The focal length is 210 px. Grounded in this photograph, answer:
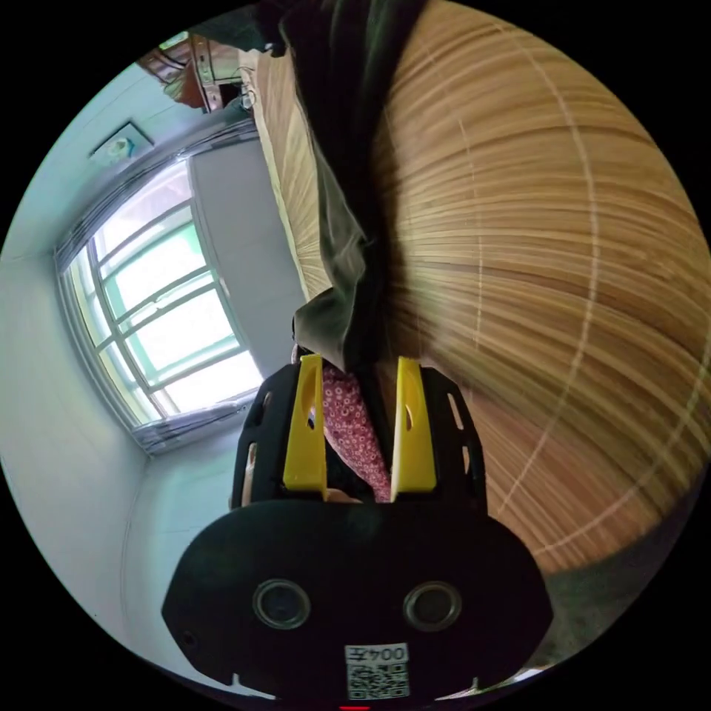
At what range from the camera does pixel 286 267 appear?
161.1 centimetres

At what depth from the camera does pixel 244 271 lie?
4.937ft

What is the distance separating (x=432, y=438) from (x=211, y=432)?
2534mm

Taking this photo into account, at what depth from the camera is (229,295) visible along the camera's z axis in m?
1.556

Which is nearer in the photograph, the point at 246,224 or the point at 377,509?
the point at 377,509

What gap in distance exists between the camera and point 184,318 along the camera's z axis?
154.6 cm

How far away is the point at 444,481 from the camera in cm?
6.1

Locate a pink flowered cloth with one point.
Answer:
(352, 429)

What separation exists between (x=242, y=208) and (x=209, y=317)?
1.012 metres

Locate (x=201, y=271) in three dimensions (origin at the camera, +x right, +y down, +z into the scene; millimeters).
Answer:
(-1359, -789, 1424)

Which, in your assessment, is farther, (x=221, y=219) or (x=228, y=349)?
(x=228, y=349)

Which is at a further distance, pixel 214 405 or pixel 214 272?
pixel 214 405

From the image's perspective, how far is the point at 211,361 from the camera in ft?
5.856

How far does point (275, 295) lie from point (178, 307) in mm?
962

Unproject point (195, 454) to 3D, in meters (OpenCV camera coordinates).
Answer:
(-1.692, 0.968, 1.668)

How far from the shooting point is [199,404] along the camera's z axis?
191.6cm

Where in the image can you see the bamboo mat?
(555, 296)

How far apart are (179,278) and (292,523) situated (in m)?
2.193

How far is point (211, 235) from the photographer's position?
1.280 meters
